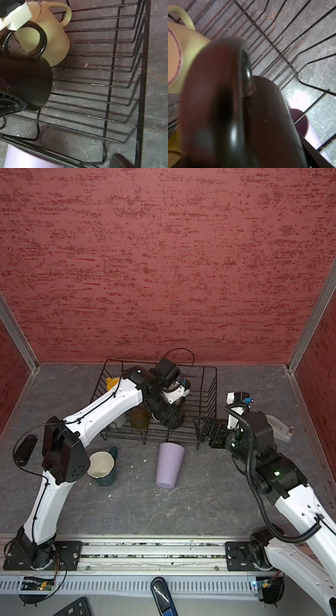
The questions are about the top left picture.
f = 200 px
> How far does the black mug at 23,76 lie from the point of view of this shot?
0.244 metres.
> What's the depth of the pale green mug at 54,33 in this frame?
0.343 metres.
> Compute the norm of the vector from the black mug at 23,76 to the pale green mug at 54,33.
0.125 metres.
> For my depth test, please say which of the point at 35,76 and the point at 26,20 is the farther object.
The point at 35,76.
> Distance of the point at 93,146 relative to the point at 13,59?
0.190 metres.
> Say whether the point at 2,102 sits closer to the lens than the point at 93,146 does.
Yep.
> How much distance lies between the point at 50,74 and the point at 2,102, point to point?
0.090 metres.
